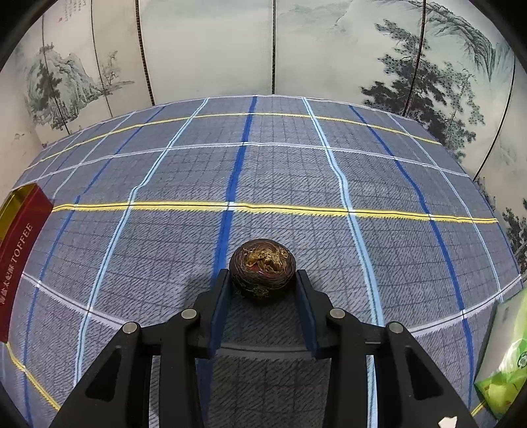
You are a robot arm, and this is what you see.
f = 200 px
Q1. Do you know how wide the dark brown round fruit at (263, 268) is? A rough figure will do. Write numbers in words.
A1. Thirty-six millimetres.

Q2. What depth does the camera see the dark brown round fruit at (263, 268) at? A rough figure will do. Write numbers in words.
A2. One hundred six millimetres.

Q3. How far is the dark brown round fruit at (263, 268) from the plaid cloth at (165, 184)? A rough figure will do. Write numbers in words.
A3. One hundred forty-four millimetres.

